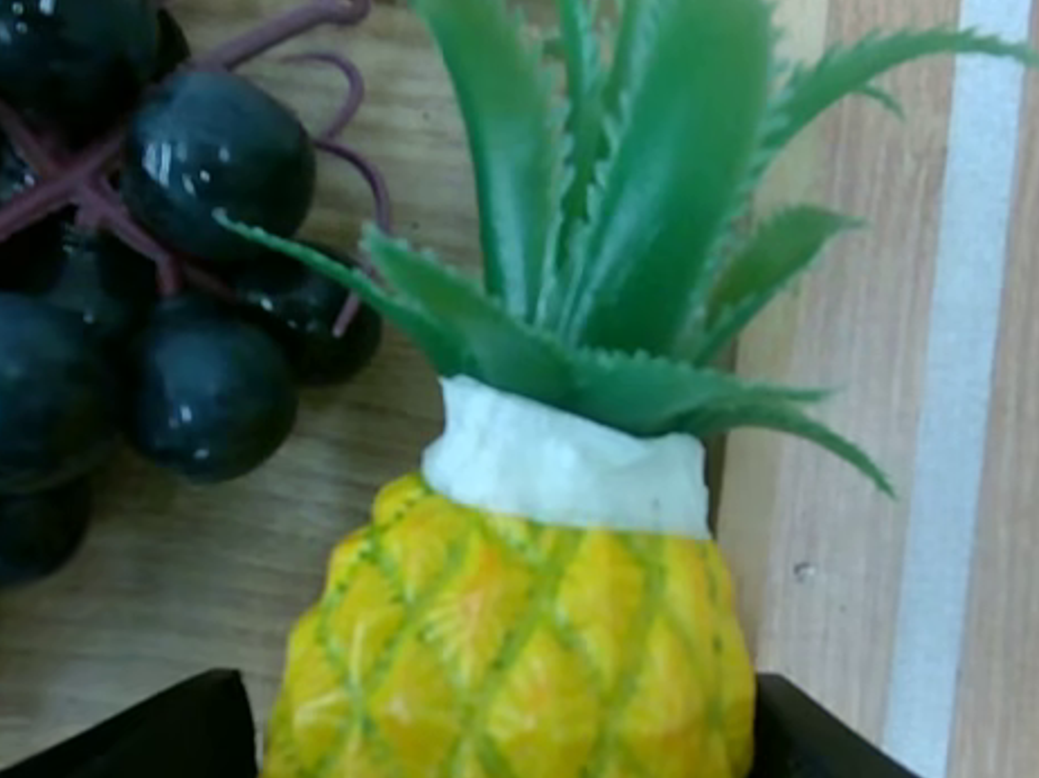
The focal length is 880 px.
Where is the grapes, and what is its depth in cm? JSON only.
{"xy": [210, 156], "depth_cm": 9.5}
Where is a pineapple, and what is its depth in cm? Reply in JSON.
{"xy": [507, 761], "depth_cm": 8.0}
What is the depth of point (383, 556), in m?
0.088
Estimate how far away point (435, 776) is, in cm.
8.1
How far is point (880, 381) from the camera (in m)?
0.146
